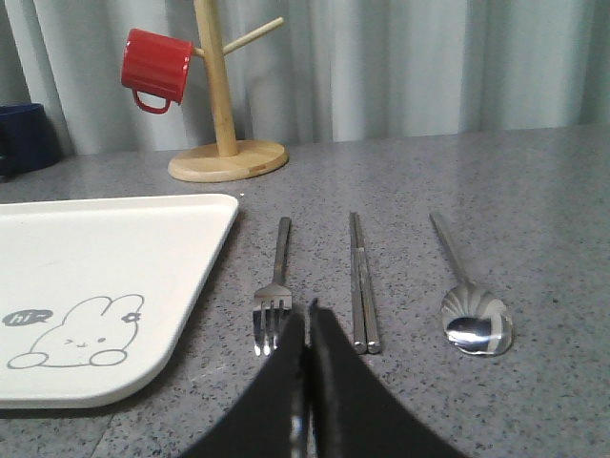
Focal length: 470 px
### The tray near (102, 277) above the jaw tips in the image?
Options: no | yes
yes

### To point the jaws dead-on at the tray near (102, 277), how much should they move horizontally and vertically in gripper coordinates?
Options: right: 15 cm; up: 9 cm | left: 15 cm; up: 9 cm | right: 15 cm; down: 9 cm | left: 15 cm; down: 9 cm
left: 15 cm; down: 9 cm

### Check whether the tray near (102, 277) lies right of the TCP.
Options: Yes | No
No

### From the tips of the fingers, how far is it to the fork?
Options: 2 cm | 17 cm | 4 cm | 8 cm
17 cm

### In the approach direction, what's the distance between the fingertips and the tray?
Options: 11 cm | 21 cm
21 cm

